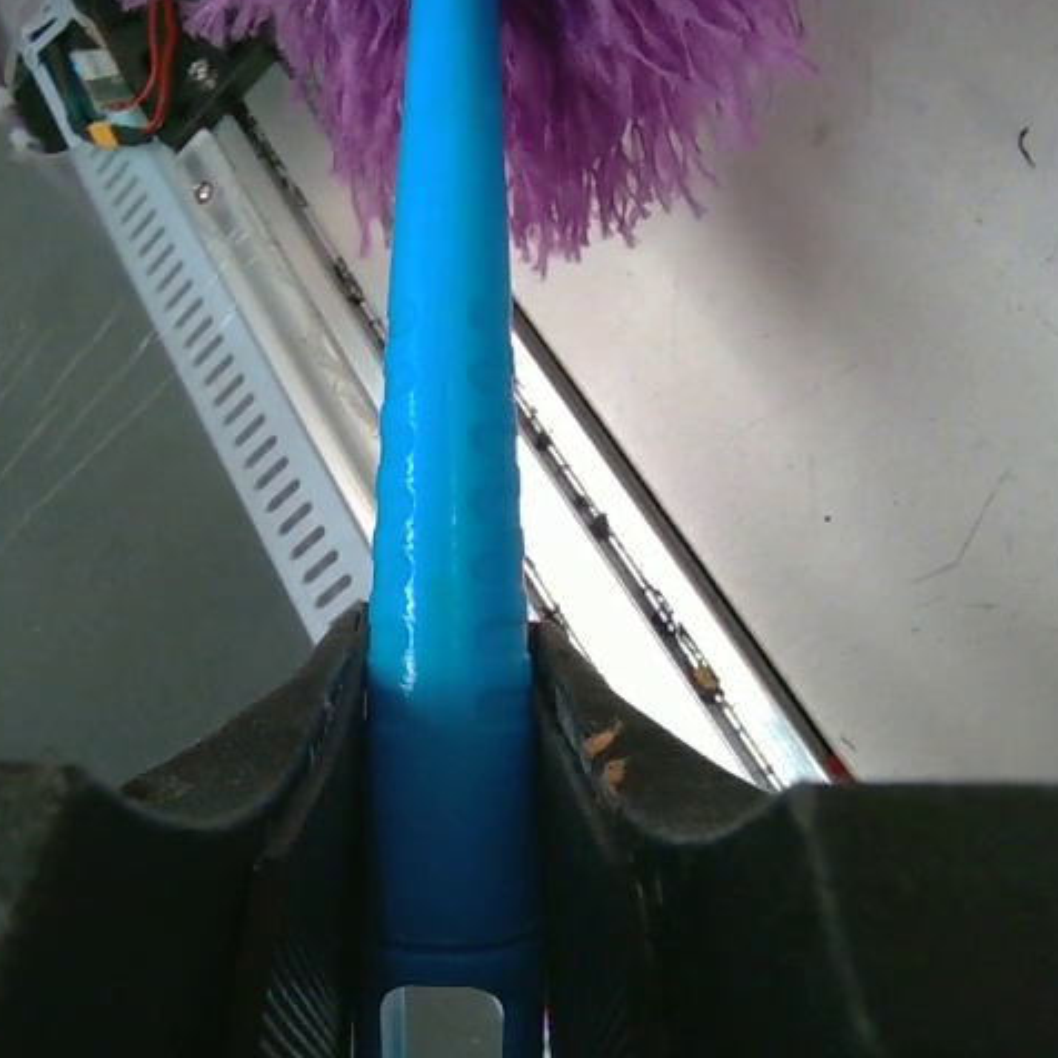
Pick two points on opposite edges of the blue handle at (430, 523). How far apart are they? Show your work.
Real span ≈ 1.8 cm
Opposite edges: (378, 523), (518, 523)
Apparent span = 518 - 378 = 140 px
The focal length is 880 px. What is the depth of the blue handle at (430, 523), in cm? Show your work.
Distance = focal length × real span / apparent span = 880 × 1.8 / 140 = 11.3 cm
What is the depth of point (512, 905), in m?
0.10
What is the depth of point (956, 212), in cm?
24.1
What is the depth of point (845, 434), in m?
0.25
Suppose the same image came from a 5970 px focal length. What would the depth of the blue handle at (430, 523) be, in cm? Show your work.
Distance = focal length × real span / apparent span = 5970 × 1.8 / 140 = 76.8 cm
